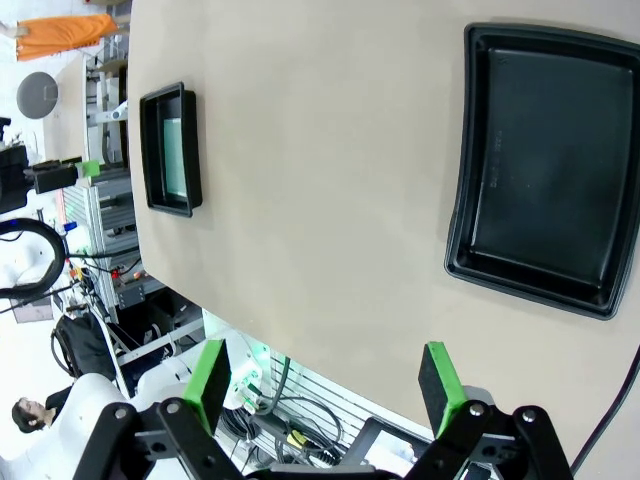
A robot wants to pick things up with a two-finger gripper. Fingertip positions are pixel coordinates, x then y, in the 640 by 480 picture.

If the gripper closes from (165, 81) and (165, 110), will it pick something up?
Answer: Yes

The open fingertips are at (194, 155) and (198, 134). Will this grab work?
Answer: No

